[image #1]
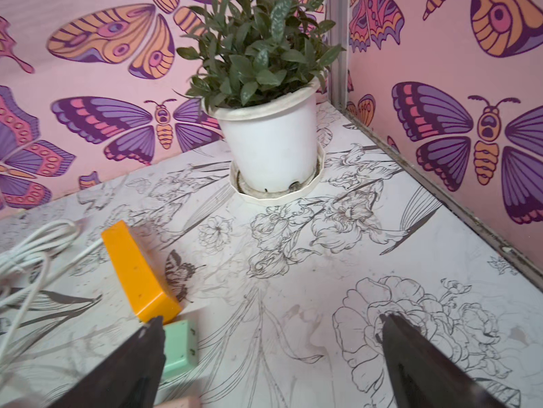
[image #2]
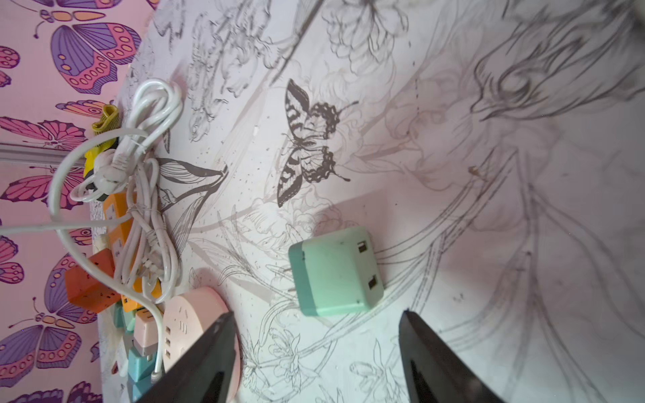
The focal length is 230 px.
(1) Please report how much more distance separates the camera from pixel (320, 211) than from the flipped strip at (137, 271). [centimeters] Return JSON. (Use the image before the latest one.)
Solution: {"result_cm": 6.0}
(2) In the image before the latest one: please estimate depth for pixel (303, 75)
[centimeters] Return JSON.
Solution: {"result_cm": 24.8}
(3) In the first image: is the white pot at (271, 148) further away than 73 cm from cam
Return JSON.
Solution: {"result": false}
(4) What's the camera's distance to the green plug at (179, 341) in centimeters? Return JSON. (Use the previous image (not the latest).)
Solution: {"result_cm": 22.5}
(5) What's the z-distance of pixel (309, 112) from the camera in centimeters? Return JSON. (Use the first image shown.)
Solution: {"result_cm": 29.1}
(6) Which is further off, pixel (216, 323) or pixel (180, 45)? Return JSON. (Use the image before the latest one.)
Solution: {"result": "pixel (180, 45)"}
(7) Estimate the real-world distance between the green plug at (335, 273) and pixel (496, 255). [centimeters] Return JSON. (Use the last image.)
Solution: {"result_cm": 7.4}
